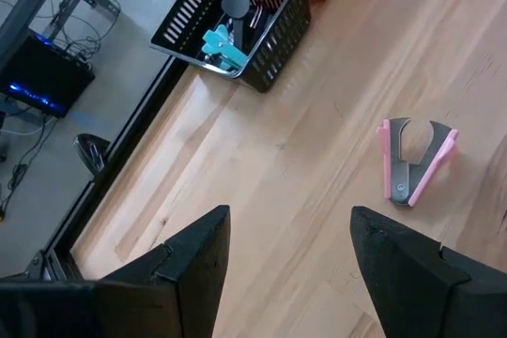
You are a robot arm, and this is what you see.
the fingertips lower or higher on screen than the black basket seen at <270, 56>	lower
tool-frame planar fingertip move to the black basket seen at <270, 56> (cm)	0.4 to the left; 6.0 up
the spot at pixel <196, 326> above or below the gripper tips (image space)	below
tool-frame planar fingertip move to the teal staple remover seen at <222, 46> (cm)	5.0 to the left; 7.0 up
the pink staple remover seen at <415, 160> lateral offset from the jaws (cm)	9.6 to the right
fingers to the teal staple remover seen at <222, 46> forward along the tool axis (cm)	22.4
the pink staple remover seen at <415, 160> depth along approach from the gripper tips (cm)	10.5
